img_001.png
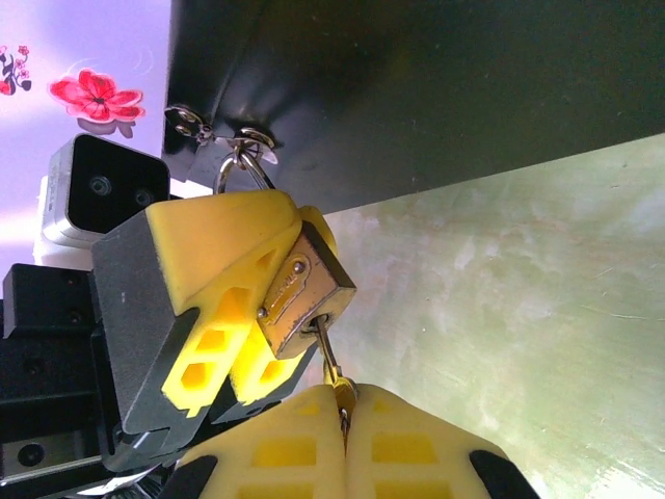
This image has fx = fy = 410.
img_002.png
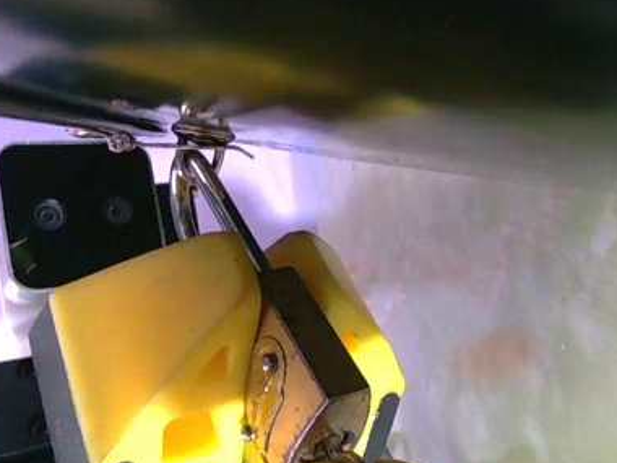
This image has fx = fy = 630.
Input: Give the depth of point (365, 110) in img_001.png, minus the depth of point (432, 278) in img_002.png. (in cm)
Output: -19.2 cm
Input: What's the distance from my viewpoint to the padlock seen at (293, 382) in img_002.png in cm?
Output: approximately 9.2 cm
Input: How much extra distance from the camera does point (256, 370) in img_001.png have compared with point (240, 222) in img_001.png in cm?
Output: approximately 2.0 cm
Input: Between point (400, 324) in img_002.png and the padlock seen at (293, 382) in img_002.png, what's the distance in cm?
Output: approximately 26.4 cm
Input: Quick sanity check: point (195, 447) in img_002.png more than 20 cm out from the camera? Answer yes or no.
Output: no
